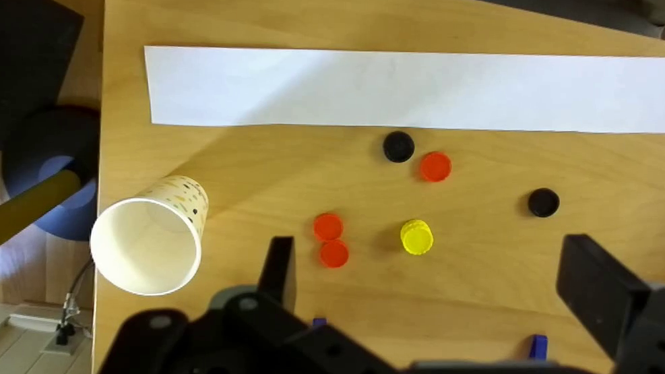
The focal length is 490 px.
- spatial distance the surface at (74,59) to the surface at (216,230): 928 millimetres.
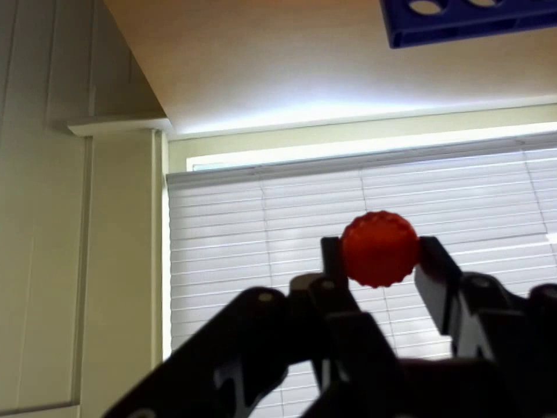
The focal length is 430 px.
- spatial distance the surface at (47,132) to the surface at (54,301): 333 millimetres.
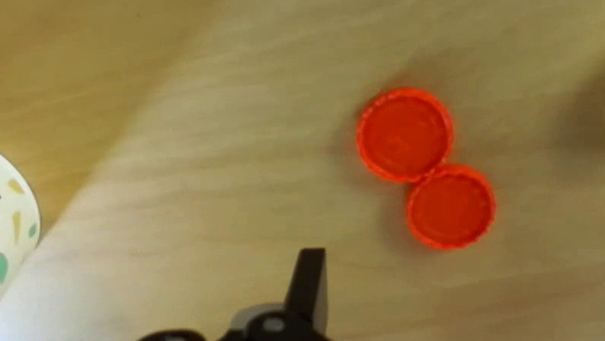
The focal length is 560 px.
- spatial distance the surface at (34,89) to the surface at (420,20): 124 millimetres.
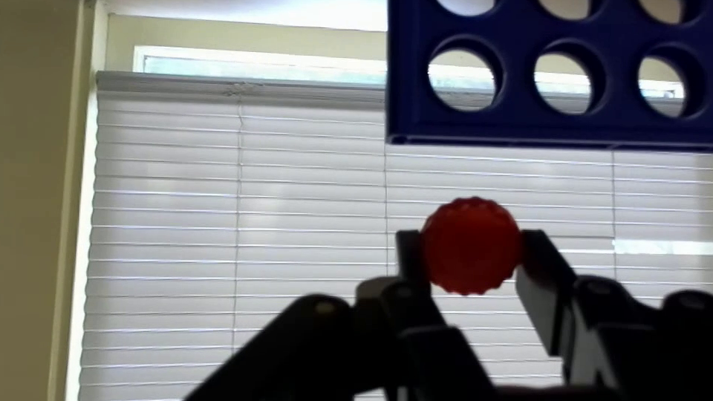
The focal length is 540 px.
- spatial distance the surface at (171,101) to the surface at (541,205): 518 millimetres.
